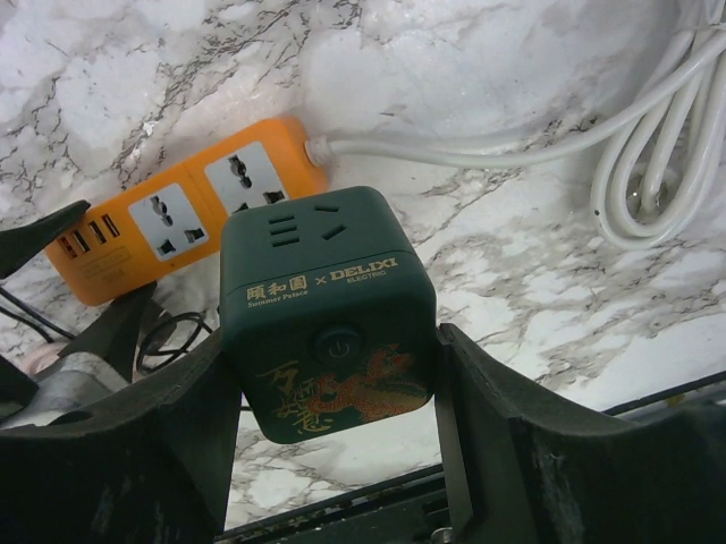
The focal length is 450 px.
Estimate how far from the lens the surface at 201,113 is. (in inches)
9.6 inches

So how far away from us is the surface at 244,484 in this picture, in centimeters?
37.3 centimeters

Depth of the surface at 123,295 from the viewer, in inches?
10.2 inches

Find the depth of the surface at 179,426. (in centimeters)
7.5 centimeters

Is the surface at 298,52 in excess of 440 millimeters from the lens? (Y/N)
N

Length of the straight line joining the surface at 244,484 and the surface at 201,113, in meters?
0.296 meters

